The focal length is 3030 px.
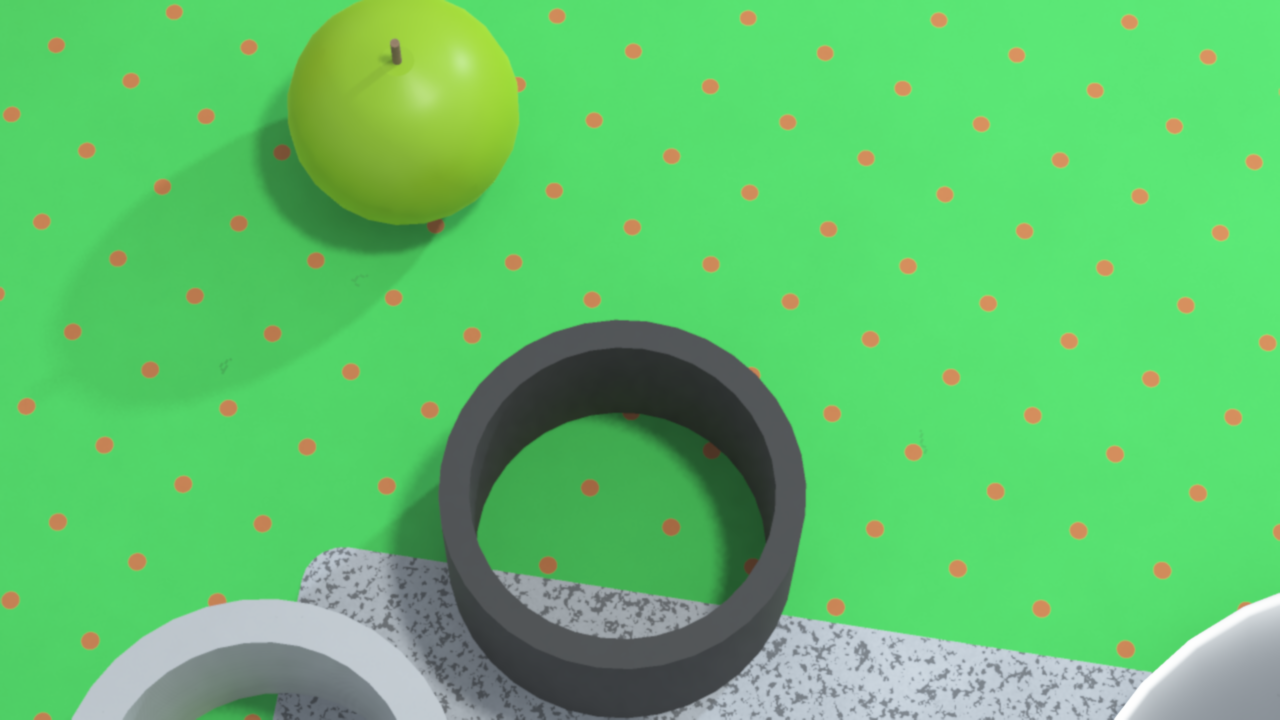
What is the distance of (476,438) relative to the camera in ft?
2.471

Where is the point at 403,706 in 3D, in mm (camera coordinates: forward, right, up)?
(728, -57, -83)

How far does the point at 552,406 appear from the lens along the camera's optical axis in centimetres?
78.9

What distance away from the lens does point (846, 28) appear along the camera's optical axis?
850 millimetres

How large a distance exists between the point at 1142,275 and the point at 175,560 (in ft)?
0.889

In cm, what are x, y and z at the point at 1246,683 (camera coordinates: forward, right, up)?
(76.8, 15.4, -8.2)

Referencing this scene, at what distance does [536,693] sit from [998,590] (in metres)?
0.124

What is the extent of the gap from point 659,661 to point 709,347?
8.3cm

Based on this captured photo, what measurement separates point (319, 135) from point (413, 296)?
5.7cm

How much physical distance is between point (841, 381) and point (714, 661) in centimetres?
9.9

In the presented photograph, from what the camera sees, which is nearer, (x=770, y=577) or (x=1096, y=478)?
(x=770, y=577)

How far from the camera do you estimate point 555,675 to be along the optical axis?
0.750m

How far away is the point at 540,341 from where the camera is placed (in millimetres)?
763

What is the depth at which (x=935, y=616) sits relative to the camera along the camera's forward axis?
0.788 meters

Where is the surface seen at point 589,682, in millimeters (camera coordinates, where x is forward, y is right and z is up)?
(747, -12, -80)

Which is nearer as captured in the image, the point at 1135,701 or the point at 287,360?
the point at 1135,701

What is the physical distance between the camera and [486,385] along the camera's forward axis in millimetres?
758

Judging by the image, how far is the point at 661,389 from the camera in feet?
2.580

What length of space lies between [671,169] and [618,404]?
0.073 metres

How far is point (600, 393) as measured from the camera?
0.792 m

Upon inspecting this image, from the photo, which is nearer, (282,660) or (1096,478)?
(282,660)
